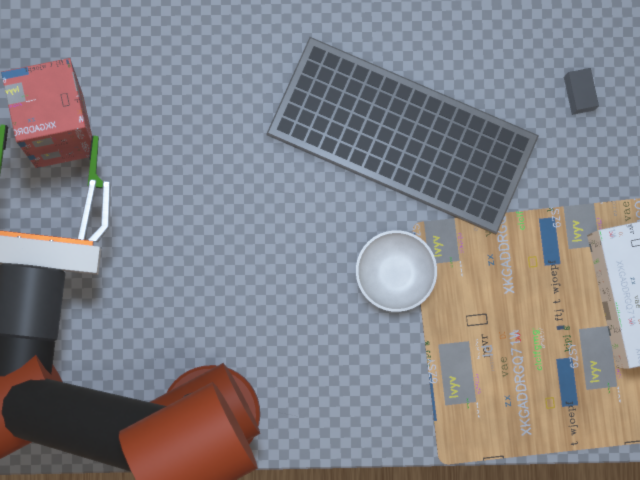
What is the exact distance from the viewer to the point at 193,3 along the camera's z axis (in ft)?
5.286

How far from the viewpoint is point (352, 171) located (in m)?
1.580

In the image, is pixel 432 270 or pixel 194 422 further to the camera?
pixel 432 270

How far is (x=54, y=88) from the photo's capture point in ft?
4.399

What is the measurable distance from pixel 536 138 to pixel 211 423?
0.625 metres

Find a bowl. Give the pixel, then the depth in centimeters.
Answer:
(396,271), 157.7 centimeters

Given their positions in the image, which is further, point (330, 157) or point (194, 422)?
point (330, 157)

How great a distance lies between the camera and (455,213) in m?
1.573

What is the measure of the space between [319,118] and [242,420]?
0.388m

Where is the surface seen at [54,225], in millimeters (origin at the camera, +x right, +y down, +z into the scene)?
(-320, -17, 1587)

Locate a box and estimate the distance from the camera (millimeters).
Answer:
[48, 112], 1338 millimeters

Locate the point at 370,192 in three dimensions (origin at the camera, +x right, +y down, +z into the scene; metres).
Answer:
(0.061, -0.057, 1.592)

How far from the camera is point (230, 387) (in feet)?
4.625

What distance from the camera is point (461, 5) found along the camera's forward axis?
5.289 ft

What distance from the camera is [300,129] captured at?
1.578 m

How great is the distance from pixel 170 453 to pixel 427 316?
0.509 meters

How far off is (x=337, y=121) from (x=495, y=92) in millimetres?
197

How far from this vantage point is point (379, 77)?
1584mm

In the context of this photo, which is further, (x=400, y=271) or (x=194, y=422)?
(x=400, y=271)
